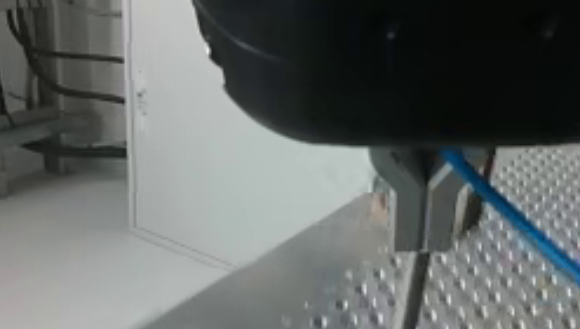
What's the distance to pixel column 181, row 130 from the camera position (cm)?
Maybe 163 cm.

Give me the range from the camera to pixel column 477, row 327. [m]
It's 0.34 m away.

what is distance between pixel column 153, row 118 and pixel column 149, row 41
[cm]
Estimated: 18 cm.

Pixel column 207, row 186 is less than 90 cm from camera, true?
No.

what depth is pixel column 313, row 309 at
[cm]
Around 35 cm.

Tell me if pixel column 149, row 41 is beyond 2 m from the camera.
No.

